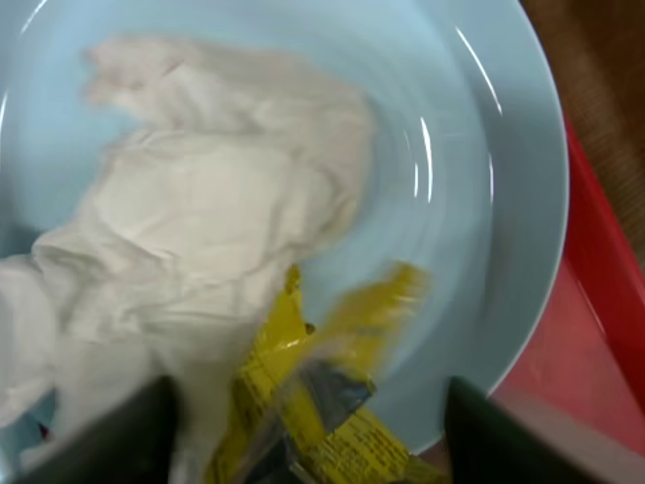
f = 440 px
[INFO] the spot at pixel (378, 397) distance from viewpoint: 138 mm.
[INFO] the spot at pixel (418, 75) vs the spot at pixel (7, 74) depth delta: 40 mm.
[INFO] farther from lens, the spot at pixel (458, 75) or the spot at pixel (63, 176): The spot at pixel (458, 75).
